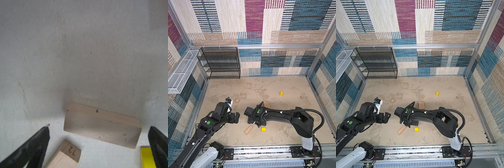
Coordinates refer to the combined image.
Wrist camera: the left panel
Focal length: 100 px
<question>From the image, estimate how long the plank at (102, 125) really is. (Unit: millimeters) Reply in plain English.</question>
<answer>It's about 75 millimeters long.</answer>
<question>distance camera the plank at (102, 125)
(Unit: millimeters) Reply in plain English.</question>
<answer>The camera is 101 millimeters from the plank at (102, 125).</answer>
